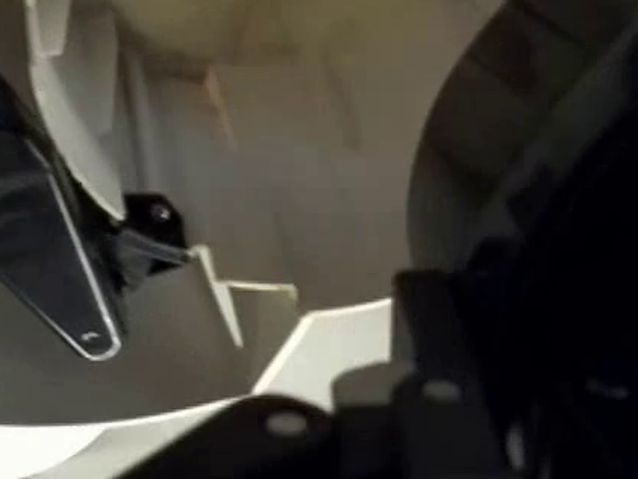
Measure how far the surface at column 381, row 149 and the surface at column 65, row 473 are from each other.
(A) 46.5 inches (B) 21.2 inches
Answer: B
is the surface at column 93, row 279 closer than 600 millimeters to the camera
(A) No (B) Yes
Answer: B
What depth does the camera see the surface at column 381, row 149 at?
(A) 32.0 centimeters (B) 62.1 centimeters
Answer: A
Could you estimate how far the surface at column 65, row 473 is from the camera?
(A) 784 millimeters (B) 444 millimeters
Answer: A
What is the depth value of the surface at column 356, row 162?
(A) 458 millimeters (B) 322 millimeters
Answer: B
